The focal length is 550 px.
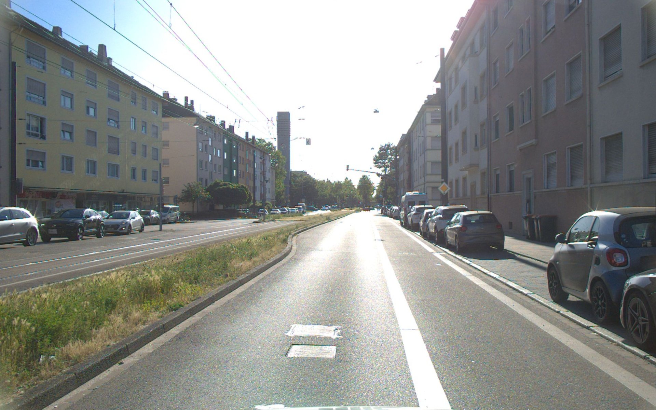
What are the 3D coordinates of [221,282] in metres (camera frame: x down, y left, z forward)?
(1.39, 2.04, 10.04)

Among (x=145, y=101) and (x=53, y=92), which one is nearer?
(x=53, y=92)

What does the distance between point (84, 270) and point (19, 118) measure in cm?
3553

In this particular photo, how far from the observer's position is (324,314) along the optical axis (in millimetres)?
8005

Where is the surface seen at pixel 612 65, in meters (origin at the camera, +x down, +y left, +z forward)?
(-4.17, -8.95, 17.72)

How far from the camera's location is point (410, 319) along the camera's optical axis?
7.74 m

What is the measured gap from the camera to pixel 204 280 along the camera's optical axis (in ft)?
33.2

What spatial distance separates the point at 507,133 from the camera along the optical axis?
30.3 meters

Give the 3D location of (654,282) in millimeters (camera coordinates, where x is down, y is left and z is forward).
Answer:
(848, -3549, 6101)

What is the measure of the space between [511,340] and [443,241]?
1919 cm

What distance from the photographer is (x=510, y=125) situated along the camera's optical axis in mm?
30567

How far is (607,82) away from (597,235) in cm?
1114

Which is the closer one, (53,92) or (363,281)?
(363,281)

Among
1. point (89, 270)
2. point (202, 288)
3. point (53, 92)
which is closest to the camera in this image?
point (202, 288)

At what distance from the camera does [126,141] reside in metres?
62.5

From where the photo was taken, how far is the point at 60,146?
49124 millimetres

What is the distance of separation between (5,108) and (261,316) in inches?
1665

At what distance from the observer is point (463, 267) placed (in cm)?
1537

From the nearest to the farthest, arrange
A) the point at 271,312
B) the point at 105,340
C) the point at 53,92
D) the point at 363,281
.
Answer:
1. the point at 105,340
2. the point at 271,312
3. the point at 363,281
4. the point at 53,92

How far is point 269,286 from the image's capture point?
34.7ft

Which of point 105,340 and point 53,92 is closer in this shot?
point 105,340

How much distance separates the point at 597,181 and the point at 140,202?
57.4m

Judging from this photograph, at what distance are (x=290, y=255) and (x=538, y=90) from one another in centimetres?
1451
